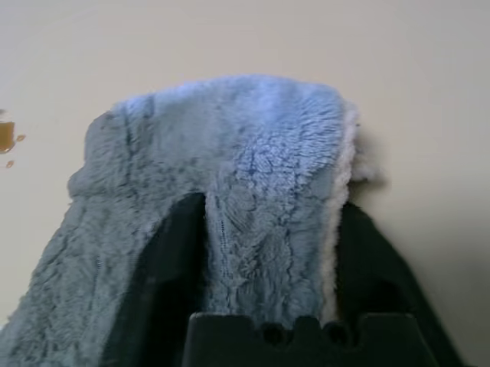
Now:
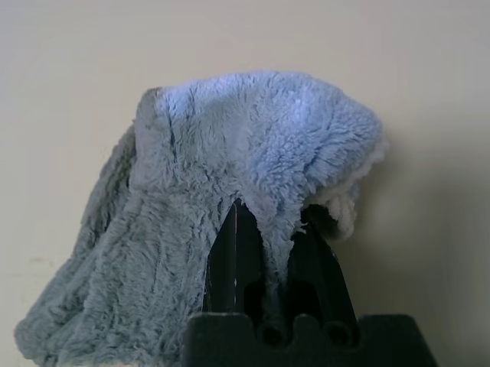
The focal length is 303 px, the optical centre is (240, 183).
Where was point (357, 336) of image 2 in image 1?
on the gripper
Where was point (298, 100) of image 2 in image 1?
moved
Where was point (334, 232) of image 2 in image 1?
moved
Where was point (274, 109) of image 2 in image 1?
moved
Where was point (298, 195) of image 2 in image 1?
moved
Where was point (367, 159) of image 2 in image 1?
moved
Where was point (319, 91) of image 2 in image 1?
moved
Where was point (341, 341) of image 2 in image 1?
on the gripper
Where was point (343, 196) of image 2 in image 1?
moved
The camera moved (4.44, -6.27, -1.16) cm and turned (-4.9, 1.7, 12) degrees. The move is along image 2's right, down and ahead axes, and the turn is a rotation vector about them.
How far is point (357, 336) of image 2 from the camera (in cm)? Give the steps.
Match in image 1: it moves with the camera, so can't triangulate
Depth ≈ 6.2 cm
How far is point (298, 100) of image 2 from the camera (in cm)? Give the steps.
Match in image 1: it moved, so can't triangulate
Depth ≈ 10.6 cm
